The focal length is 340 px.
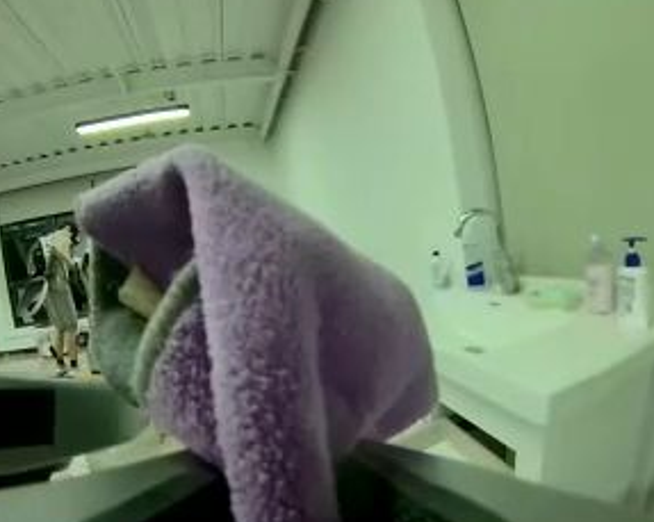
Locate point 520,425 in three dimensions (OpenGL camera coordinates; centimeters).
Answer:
(28.1, -23.4, -43.7)

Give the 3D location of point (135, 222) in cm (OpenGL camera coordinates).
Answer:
(-6.2, 1.3, -10.3)

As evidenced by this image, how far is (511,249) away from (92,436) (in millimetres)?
1346

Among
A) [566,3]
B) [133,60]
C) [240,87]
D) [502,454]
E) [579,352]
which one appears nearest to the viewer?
[579,352]

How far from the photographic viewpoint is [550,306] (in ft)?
2.464

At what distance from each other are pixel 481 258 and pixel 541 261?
0.245 meters

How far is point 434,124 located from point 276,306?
4.555ft

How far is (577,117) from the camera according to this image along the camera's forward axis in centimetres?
85.1

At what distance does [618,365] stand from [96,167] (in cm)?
540.9

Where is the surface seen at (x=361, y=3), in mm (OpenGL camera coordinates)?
(201, 1395, -1627)

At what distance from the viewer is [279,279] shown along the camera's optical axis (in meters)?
0.077

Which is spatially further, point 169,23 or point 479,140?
point 169,23

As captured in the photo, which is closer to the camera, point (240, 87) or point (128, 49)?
point (128, 49)

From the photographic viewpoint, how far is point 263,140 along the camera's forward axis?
4647 mm

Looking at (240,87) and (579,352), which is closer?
(579,352)

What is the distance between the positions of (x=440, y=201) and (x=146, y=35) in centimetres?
263.4

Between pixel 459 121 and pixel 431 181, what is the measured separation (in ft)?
0.840

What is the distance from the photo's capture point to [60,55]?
2.143m

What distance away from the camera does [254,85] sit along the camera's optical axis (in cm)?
353.5

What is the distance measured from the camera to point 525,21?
0.926 metres

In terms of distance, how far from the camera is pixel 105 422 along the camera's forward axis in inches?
4.32

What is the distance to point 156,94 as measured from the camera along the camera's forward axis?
319.4 cm

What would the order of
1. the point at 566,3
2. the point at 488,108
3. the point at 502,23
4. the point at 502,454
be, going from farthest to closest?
the point at 488,108
the point at 502,23
the point at 566,3
the point at 502,454
